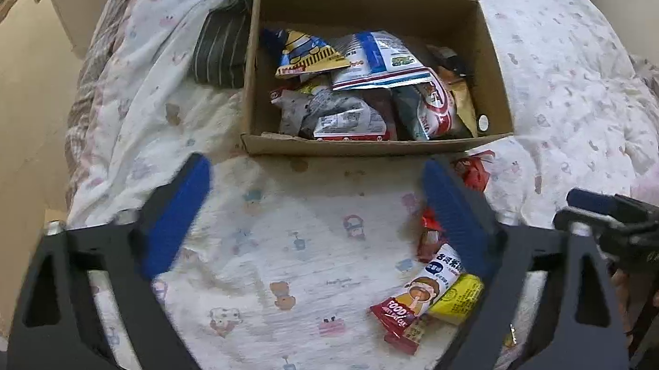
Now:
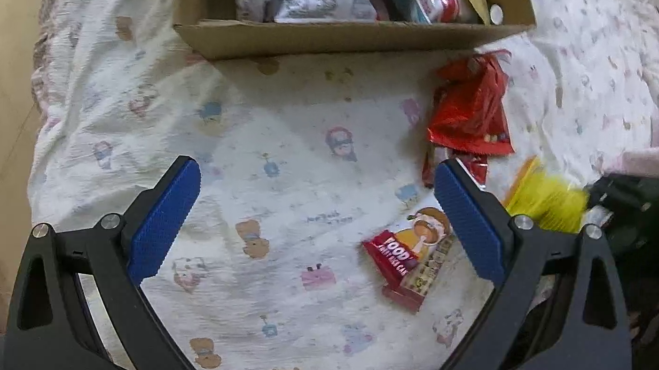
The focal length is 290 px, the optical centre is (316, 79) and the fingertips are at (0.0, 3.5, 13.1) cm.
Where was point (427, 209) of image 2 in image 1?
[420, 278]
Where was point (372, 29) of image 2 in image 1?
[383, 145]
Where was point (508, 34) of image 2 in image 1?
[493, 139]
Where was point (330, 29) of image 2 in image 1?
[355, 146]
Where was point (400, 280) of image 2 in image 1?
[398, 330]
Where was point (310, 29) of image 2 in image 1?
[338, 144]
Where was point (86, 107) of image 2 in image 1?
[135, 177]
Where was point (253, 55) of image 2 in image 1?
[287, 154]
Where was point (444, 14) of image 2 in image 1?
[439, 129]
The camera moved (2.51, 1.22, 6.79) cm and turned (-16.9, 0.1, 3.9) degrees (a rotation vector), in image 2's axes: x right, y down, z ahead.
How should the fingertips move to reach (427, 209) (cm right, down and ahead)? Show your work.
Match in image 1: (420, 278)
Lens distortion: too large to triangulate
Estimated depth ≈ 18.2 cm
Right of the camera ≈ 8.0 cm
Down from the camera ≈ 9.3 cm
From the fingertips = (right, down, depth) - fingertips = (8.0, 9.3, 18.2) - (0.0, 3.5, 13.1) = (8.0, 5.8, 5.1) cm
Between the fingers? no
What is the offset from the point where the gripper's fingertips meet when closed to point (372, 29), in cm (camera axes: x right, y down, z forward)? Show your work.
Match in image 1: (383, 145)
Lens distortion: too large to triangulate
Estimated depth ≈ 17.8 cm
Right of the camera = (x - centre x) × depth / focal length = (372 - 316) × 17.8 / 290 = 3.4 cm
Down from the camera = (y - centre y) × depth / focal length = (29 - 79) × 17.8 / 290 = -3.1 cm
From the fingertips = (right, down, depth) - fingertips = (3.4, -3.1, 17.8) - (0.0, 3.5, 13.1) = (3.4, -6.6, 4.7) cm
Between the fingers? no
